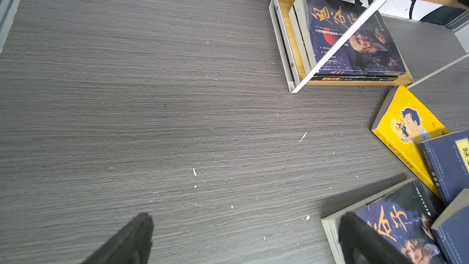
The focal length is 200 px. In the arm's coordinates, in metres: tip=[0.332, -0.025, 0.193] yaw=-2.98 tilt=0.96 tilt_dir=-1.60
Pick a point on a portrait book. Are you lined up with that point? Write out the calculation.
Portrait book: at (398, 212)
Going straight down, the gripper lands at: (207, 222)
Gap right in the picture ≈ 0.300 m
Gap up in the picture ≈ 0.009 m
Picture right, in the arm's axes = (cos(yaw), sin(yaw)) = (cos(-2.98), sin(-2.98)) = (-0.987, -0.161)
Picture up, in the arm's axes = (-sin(yaw), cos(yaw)) = (0.161, -0.987)
Move = gap right · picture right + gap up · picture up = 0.300 · (-0.987, -0.161) + 0.009 · (0.161, -0.987) = (-0.295, -0.057) m
Target = tip + move = (0.332, -0.025) + (-0.295, -0.057) = (0.037, -0.082) m
Length of the move = √((-0.295)² + (-0.057)²) = 0.300 m
Lined up (within 0.02 m)? 0.300 ≥ 0.02, so no
